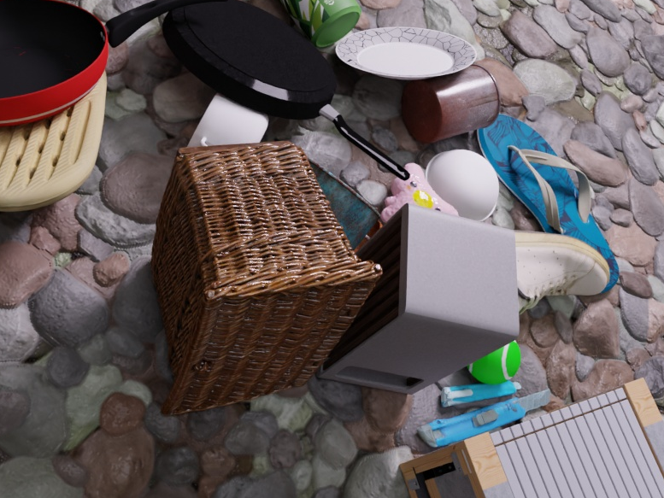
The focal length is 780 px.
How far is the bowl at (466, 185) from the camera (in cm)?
104.9
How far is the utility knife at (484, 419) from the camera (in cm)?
92.2
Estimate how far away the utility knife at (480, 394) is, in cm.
93.3
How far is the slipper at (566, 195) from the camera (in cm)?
108.7
